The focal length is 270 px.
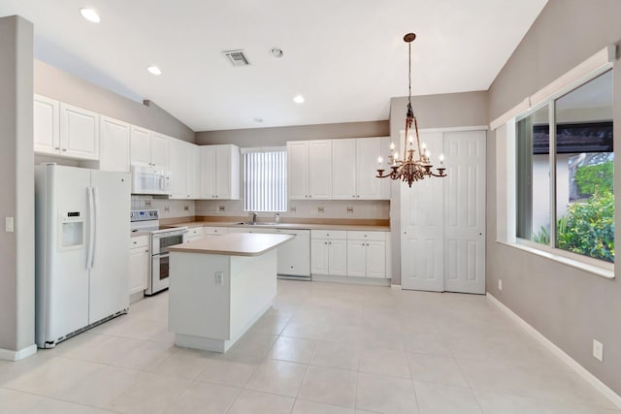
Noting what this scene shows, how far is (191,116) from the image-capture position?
16.4 feet

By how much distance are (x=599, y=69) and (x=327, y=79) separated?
2657 millimetres

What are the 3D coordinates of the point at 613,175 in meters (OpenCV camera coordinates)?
(2.05, -0.21, 1.86)

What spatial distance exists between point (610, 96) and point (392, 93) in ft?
7.72

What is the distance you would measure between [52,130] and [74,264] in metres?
1.52

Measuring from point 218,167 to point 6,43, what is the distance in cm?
313

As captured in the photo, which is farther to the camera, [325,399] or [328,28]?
[328,28]

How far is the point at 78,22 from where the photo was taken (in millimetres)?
2926

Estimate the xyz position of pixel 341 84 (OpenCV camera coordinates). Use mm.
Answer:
(429, -1715, 3857)

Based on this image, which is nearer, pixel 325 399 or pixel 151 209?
pixel 325 399

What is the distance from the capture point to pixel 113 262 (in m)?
3.03

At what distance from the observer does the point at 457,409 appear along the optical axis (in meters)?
1.75

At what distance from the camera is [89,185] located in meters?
2.78

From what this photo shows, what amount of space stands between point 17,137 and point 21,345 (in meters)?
1.73

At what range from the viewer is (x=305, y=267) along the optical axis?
4.54m

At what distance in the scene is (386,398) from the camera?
6.07 feet

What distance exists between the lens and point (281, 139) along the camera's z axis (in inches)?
206

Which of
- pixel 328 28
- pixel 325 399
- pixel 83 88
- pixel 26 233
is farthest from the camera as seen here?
pixel 83 88

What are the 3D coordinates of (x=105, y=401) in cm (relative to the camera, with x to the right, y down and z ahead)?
(-135, 128, 181)

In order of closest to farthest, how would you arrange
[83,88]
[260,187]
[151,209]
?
[83,88] < [151,209] < [260,187]

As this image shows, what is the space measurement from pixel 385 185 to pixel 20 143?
425 centimetres

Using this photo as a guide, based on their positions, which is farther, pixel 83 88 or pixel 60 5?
pixel 83 88

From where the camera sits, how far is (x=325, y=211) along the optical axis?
511 cm
